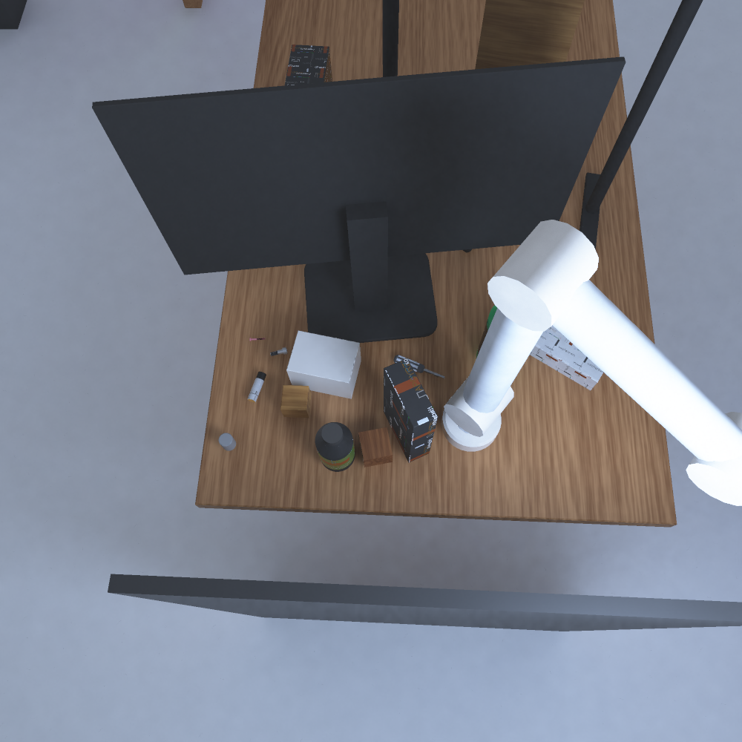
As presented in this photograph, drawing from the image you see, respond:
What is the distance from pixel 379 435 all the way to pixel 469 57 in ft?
2.72

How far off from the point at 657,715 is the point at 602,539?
41.9cm

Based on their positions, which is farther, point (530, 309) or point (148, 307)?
point (148, 307)

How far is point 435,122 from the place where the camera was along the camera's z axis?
2.530 ft

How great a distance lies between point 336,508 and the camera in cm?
102.9

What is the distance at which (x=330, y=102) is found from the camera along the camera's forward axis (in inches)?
28.64

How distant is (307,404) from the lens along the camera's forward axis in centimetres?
105.6

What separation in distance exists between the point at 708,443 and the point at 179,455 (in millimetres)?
1474

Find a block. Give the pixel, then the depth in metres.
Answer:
(295, 401), 1.050 metres

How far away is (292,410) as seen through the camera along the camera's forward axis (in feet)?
3.45

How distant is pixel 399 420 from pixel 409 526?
887 mm

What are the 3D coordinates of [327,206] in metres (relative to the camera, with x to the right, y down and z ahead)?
(-0.058, -0.221, 0.901)

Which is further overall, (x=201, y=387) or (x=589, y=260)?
(x=201, y=387)

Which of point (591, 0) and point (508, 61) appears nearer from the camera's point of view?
point (508, 61)

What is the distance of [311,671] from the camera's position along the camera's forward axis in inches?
65.04

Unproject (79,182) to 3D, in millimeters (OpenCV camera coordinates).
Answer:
(-963, -620, 2209)

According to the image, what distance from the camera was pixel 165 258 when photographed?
2096mm

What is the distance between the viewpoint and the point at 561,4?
83.7 cm

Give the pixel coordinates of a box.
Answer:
(324, 363)
